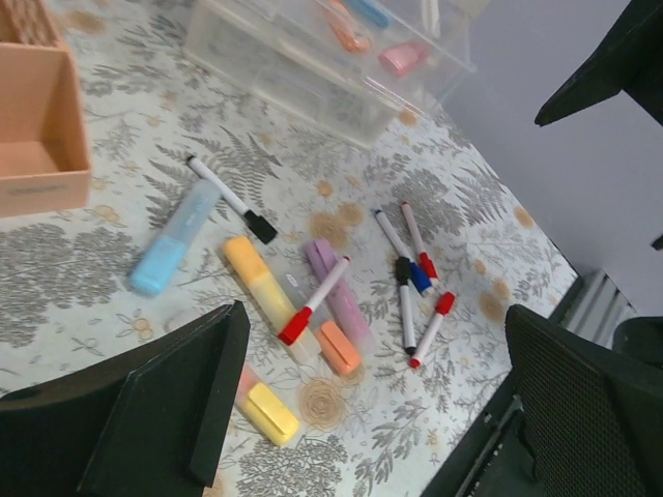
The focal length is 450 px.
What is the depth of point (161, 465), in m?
0.090
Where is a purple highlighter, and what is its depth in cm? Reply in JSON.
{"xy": [318, 251], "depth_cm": 41.1}
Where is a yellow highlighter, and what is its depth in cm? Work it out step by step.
Location: (260, 406)
Edges: (249, 420), (275, 395)
Size in pixels = √((275 - 249)² + (420 - 395)²) = 36 px
Physical size ≈ 2.4 cm
Depth = focal length × physical size / size in pixels = 450 × 2.4 / 36 = 30.0 cm
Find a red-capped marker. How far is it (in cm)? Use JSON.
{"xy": [447, 300], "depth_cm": 48.0}
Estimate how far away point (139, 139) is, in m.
0.384
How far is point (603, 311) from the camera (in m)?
0.679
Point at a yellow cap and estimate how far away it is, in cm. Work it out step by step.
Location: (241, 254)
Edges: (232, 239), (257, 277)
Size in pixels = √((257 - 232)² + (277 - 239)²) = 45 px
Physical size ≈ 3.8 cm
Depth = focal length × physical size / size in pixels = 450 × 3.8 / 45 = 38.0 cm
